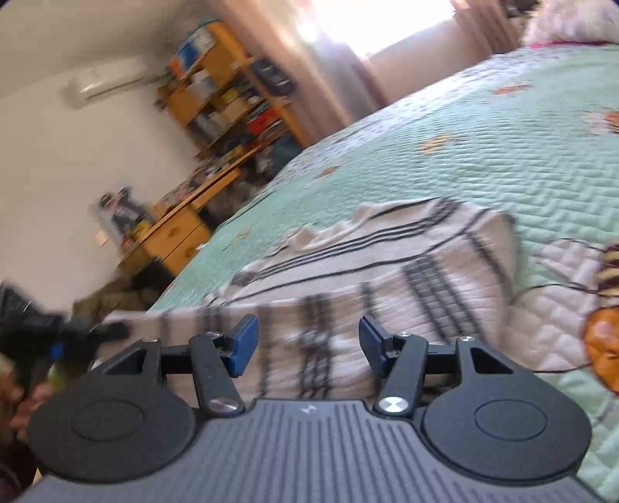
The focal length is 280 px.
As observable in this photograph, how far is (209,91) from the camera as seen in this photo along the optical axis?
2.220 m

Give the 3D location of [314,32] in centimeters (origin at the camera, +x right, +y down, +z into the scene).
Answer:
(4.7, -186.7, 192.9)

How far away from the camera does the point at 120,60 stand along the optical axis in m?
1.883

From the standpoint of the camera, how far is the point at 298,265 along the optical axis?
364 mm

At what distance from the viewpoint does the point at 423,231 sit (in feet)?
0.834

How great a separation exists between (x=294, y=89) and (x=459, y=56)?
1458 mm

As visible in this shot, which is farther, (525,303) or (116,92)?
(116,92)

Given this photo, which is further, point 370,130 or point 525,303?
point 370,130

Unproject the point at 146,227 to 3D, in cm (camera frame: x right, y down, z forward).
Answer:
(-115.1, -18.4, 181.4)

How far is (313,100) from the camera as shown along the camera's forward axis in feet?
7.334

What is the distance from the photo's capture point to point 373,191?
477 millimetres

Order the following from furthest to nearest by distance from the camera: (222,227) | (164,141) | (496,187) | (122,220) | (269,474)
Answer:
(164,141), (122,220), (222,227), (496,187), (269,474)

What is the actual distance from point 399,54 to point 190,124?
2043mm

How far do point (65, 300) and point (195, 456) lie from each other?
2056 mm

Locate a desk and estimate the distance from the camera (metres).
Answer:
(182, 228), 1.677 metres

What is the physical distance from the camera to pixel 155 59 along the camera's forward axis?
2235mm

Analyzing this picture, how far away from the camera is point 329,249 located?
34.6 centimetres

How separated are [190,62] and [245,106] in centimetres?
73.0
